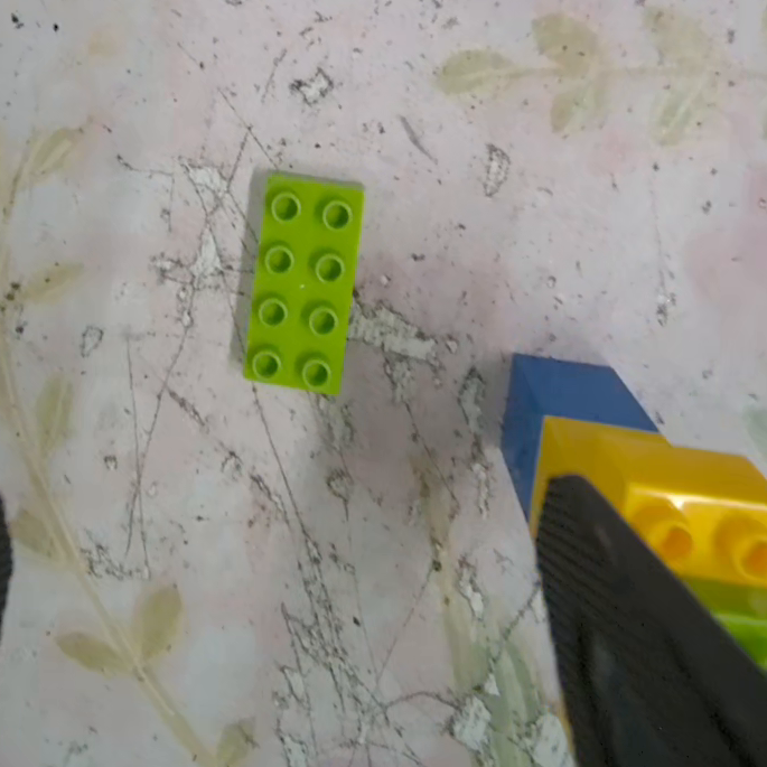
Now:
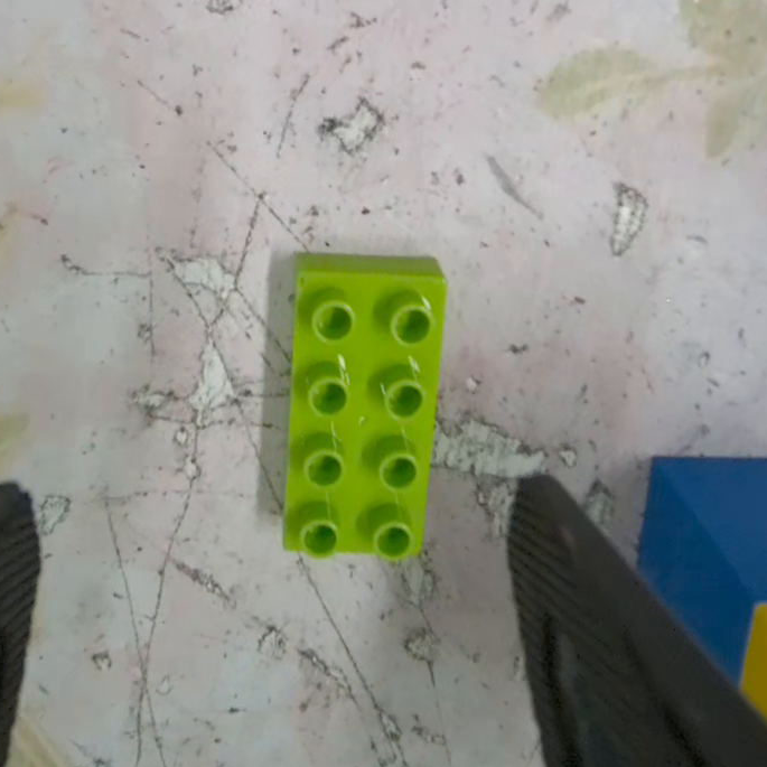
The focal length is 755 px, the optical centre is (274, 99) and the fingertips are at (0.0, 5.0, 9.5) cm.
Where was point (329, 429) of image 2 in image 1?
[278, 287]
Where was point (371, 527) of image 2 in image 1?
[302, 364]
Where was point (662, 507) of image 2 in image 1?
[520, 395]
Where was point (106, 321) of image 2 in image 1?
[141, 204]
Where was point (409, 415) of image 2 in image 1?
[331, 281]
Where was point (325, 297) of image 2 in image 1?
[281, 191]
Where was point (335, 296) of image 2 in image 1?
[288, 191]
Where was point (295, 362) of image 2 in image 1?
[261, 244]
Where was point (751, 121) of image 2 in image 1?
[582, 110]
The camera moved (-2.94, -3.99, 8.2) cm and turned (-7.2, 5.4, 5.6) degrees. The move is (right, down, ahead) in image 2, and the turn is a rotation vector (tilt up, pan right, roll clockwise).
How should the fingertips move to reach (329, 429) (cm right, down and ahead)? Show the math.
In image 1: (278, 287)
Lens distortion: small
With the camera's turn undone = (278, 287) rotated by (7.2, -5.4, -5.6) degrees = (221, 191)
Shift in y = 191 − 429 = -238 px
Pixels from centre = 191 − 99 = 92 px
Depth = (focal length × move down − pixels from centre × move ahead) ÷ shift = (755 × (-3.99) − 92 × 8.2) ÷ (-238) = (-3012.45 − 754.4) ÷ (-238) = -3766.85 ÷ (-238) = 15.8 cm
Right of the camera ≈ 1.2 cm
Down from the camera ≈ 6.5 cm
From the fingertips = (right, down, depth) − fingertips = (1.2, 6.5, 15.8) − (0.0, 5.0, 9.5) = (1.2, 1.5, 6.3) cm
Between the fingers? no
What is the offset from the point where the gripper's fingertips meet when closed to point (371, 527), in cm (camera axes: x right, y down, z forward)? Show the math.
In image 1: (302, 364)
Lens distortion: small
With the camera's turn undone = (302, 364) rotated by (7.2, -5.4, -5.6) degrees = (251, 261)
Shift in y = 261 − 527 = -266 px
Pixels from centre = 261 − 99 = 162 px
Depth = (focal length × move down − pixels from centre × move ahead) ÷ shift = (755 × (-3.99) − 162 × 8.2) ÷ (-266) = (-3012.45 − 1328.4) ÷ (-266) = -4340.85 ÷ (-266) = 16.3 cm
Right of the camera ≈ 2.1 cm
Down from the camera ≈ 8.7 cm
From the fingertips = (right, down, depth) − fingertips = (2.1, 8.7, 16.3) − (0.0, 5.0, 9.5) = (2.1, 3.7, 6.8) cm
Between the fingers? no
